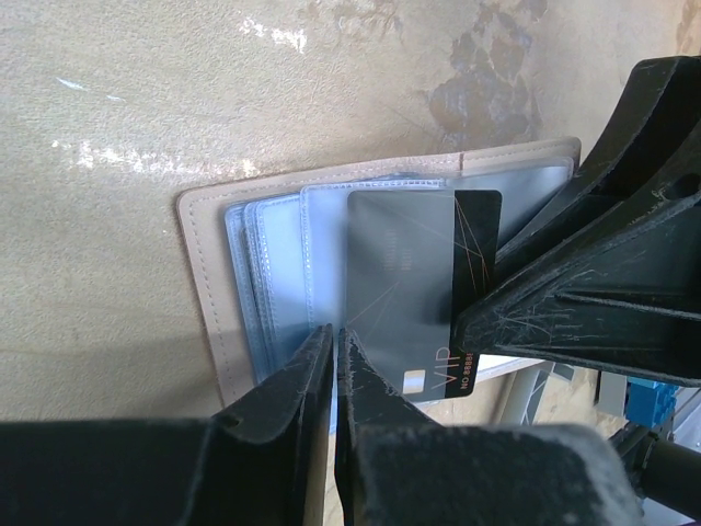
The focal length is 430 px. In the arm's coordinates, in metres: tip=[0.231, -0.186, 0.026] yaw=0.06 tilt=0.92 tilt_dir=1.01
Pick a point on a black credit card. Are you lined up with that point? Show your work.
Black credit card: pixel (422, 247)
Where the gripper would land if lowered straight down: (307, 326)
Gap right in the image ≈ 0.022 m
Gap up in the image ≈ 0.032 m
Image right, in the arm's axes = (cos(yaw), sin(yaw)) = (cos(0.06), sin(0.06)) = (0.998, 0.060)
Image up, in the arm's axes = (-sin(yaw), cos(yaw)) = (-0.060, 0.998)
Move = gap right × image right + gap up × image up = 0.022 × (0.998, 0.060) + 0.032 × (-0.060, 0.998) = (0.020, 0.033) m
Goal = tip + move = (0.231, -0.186) + (0.020, 0.033) = (0.251, -0.153) m
Distance to move = √(0.020² + 0.033²) = 0.039 m
Lined up (within 0.02 m)? 0.039 ≥ 0.02, so no
